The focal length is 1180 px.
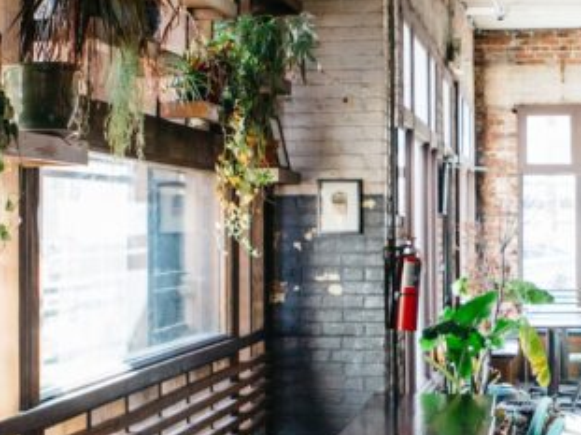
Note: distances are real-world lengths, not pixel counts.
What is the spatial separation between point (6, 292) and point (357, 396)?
8.55 ft

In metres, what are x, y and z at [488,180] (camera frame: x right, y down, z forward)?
(1.95, -0.37, 11.60)

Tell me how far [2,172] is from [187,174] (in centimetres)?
172

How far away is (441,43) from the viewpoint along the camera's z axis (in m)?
9.00

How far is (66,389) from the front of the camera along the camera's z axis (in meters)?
4.02

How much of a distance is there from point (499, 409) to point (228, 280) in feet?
4.67

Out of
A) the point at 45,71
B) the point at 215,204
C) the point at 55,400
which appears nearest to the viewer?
the point at 45,71

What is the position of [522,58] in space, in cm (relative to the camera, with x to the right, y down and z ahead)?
(227, -158, 1153)

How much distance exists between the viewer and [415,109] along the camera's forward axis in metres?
7.52

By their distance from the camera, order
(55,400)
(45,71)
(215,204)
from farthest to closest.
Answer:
(215,204) → (55,400) → (45,71)

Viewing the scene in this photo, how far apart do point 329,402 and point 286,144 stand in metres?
1.31

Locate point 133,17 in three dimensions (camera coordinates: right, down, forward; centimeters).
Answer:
(-39, -51, 320)

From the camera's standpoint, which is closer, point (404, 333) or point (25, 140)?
point (25, 140)

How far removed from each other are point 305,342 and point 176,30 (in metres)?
1.78

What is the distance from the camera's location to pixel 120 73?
10.9 feet

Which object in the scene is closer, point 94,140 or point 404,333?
point 94,140

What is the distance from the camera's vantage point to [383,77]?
592cm

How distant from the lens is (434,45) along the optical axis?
8498 mm

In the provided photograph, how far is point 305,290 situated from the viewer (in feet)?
19.7

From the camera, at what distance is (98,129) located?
4093 millimetres

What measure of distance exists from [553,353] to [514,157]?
228 centimetres

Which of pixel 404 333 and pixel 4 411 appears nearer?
pixel 4 411

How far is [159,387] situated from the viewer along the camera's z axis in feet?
15.7
